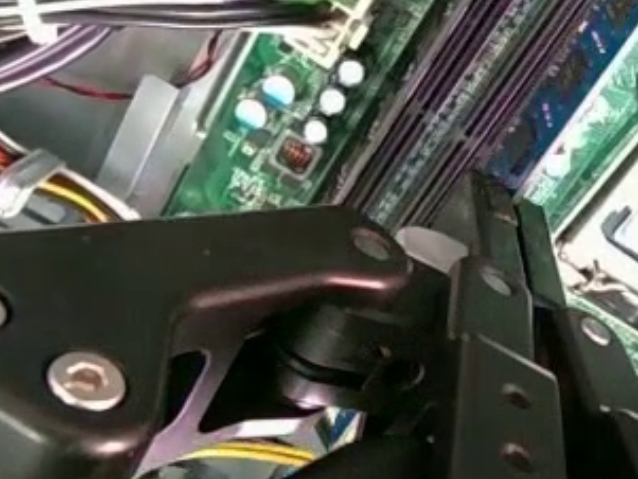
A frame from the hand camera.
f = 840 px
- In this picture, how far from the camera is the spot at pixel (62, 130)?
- 9.8in
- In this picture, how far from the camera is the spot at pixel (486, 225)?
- 5.8in
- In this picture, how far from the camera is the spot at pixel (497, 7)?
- 7.6in
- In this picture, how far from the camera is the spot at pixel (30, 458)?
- 2.8in
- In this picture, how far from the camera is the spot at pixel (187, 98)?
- 9.2in
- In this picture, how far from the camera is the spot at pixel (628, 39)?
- 6.7in
